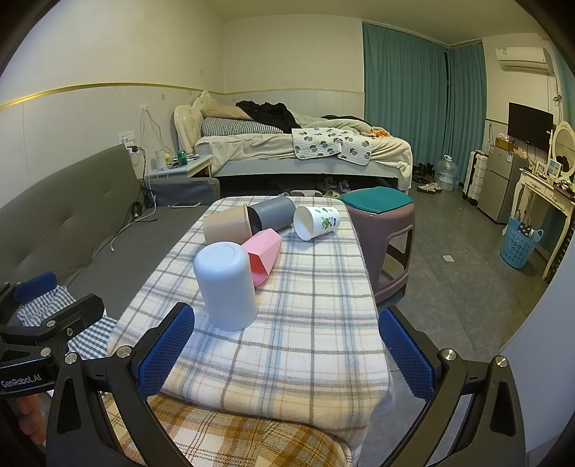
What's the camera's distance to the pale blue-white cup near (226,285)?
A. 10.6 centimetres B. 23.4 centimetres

B.

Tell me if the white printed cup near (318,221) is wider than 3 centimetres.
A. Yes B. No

A.

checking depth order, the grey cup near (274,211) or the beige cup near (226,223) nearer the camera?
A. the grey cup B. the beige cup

B.

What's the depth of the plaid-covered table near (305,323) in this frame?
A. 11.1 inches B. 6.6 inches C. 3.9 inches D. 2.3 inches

A.

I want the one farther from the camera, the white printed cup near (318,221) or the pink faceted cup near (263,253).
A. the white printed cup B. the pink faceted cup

A.

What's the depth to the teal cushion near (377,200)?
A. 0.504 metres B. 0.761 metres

B.

